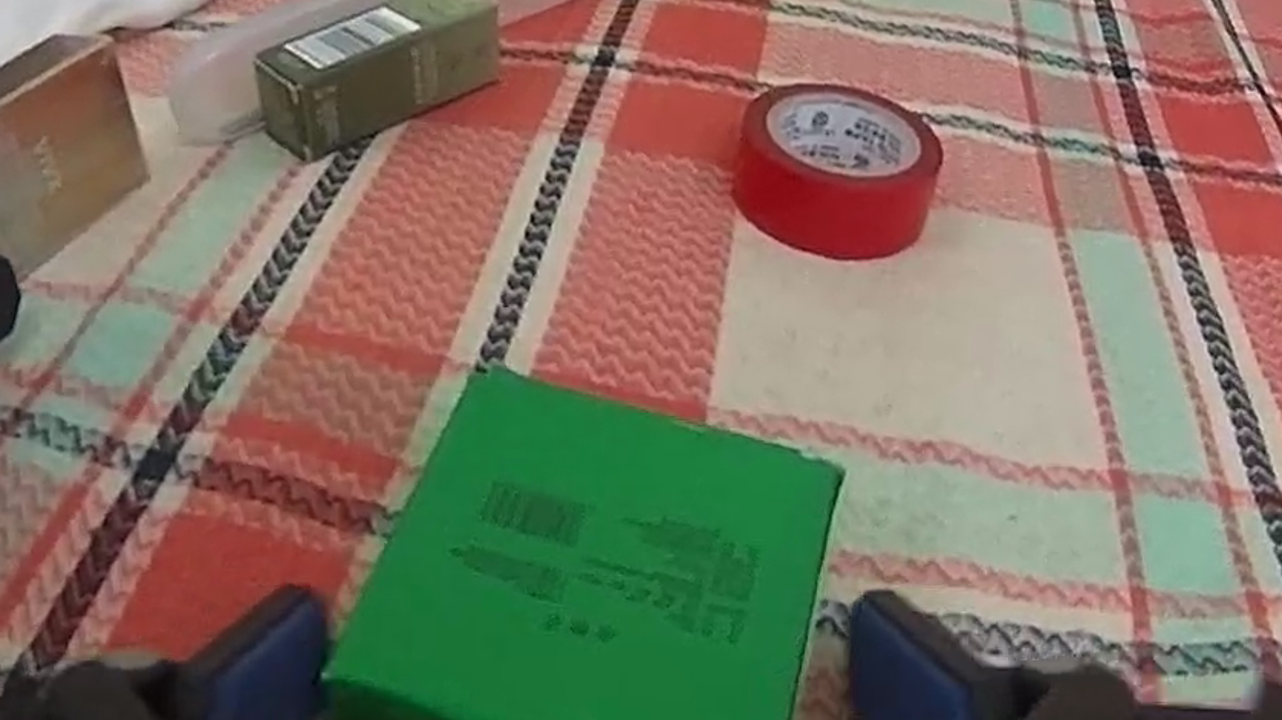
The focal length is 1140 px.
With the camera unmoved, the horizontal direction the red tape roll must move in to be centred is left.
To reach the red tape roll, the flat green box seen at (597, 603) would have to move horizontally in the image, toward the right.
the depth move for the flat green box seen at (597, 603) to reach the red tape roll, relative to the camera, is farther
In this shot, the vertical image direction of the flat green box seen at (597, 603) with respect to the red tape roll is down.
